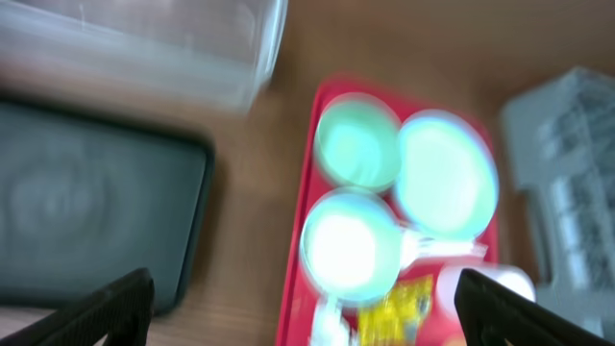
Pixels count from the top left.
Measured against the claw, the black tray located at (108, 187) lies left.
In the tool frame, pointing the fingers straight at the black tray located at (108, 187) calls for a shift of 20.0 centimeters left and 7.7 centimeters down.
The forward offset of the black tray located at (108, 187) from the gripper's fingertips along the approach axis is 20.1 centimeters.
